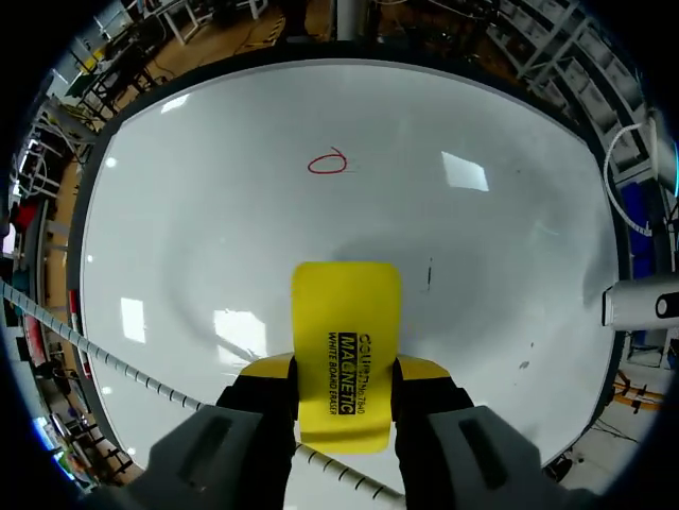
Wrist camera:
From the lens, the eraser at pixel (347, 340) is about 9.2 cm away.
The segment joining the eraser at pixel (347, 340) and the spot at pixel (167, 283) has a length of 16.7 cm.
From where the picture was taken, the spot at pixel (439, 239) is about 15.7 cm away.
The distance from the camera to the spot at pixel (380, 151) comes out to 16.4 cm.
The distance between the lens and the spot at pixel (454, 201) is 16.1 cm.
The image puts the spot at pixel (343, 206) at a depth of 15.8 cm.
